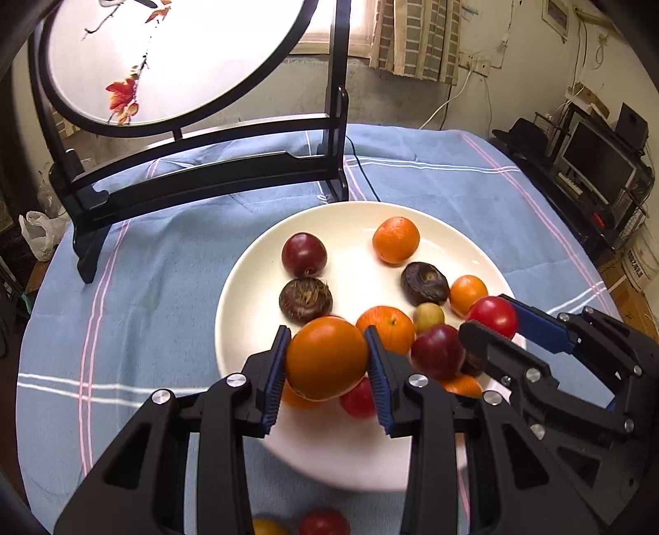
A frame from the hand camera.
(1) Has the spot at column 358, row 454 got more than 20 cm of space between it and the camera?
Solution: no
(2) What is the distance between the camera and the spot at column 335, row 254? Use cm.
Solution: The estimated depth of the spot at column 335, row 254 from the camera is 24.6 cm.
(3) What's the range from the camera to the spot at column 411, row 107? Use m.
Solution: The spot at column 411, row 107 has a depth from the camera of 0.849 m.
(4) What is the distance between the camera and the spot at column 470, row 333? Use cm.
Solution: The camera sees the spot at column 470, row 333 at a depth of 11.6 cm.
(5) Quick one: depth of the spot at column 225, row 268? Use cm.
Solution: In camera coordinates, the spot at column 225, row 268 has a depth of 24.0 cm.
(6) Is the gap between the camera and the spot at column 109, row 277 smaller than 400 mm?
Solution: yes
